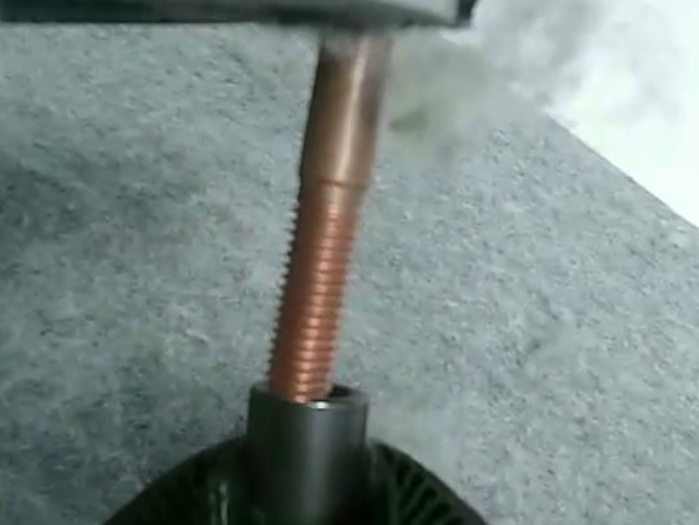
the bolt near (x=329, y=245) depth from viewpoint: 4.3 inches
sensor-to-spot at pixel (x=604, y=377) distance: 12.2 inches
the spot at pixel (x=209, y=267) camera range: 10.5 inches
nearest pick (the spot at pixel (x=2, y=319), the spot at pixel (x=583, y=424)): the spot at pixel (x=2, y=319)
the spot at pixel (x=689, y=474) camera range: 11.3 inches
